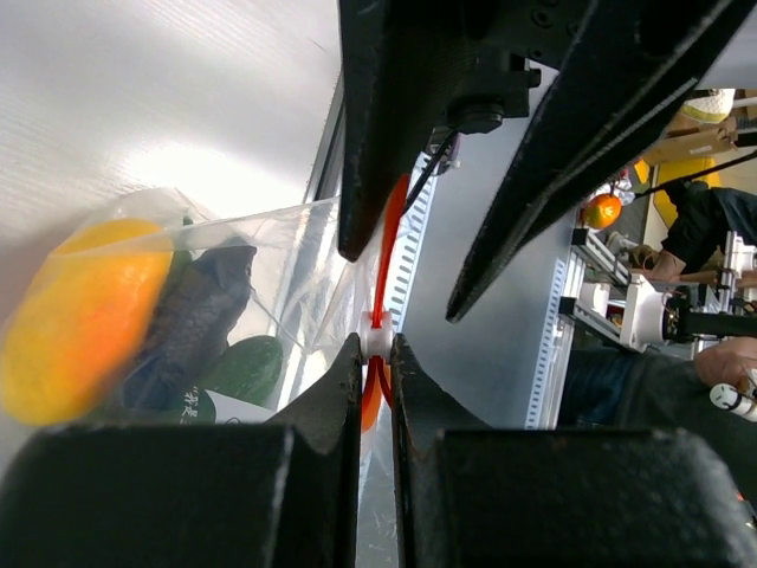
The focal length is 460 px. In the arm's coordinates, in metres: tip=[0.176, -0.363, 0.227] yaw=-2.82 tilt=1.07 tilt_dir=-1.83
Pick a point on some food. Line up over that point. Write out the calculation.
Food: pixel (79, 324)
Where the gripper would land: (153, 303)
Offset right in the image ~ -0.042 m
Offset up in the image ~ -0.008 m
Image right, in the arm's axes = (cos(yaw), sin(yaw)) = (cos(-2.82), sin(-2.82)) = (-0.949, -0.316)
Image up, in the arm's axes = (-sin(yaw), cos(yaw)) = (0.316, -0.949)
Move = offset right * image right + offset up * image up = -0.042 * (-0.949, -0.316) + (-0.008) * (0.316, -0.949) = (0.037, 0.021) m
New position = tip + move = (0.176, -0.363) + (0.037, 0.021) = (0.213, -0.342) m
Distance to move = sqrt(0.037**2 + 0.021**2) = 0.043 m
Lined up before the move (within 0.02 m)? 0.043 >= 0.02, so no
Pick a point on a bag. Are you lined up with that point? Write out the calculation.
Bag: pixel (169, 314)
Where the gripper would land: (153, 303)
Offset right in the image ~ 0.015 m
Offset up in the image ~ -0.009 m
Image right, in the arm's axes = (cos(yaw), sin(yaw)) = (cos(-2.82), sin(-2.82)) = (-0.949, -0.316)
Image up, in the arm's axes = (-sin(yaw), cos(yaw)) = (0.316, -0.949)
Move = offset right * image right + offset up * image up = 0.015 * (-0.949, -0.316) + (-0.009) * (0.316, -0.949) = (-0.017, 0.004) m
New position = tip + move = (0.176, -0.363) + (-0.017, 0.004) = (0.159, -0.359) m
Distance to move = sqrt((-0.017)**2 + 0.004**2) = 0.017 m
Lined up (within 0.02 m)? 0.017 < 0.02, so yes
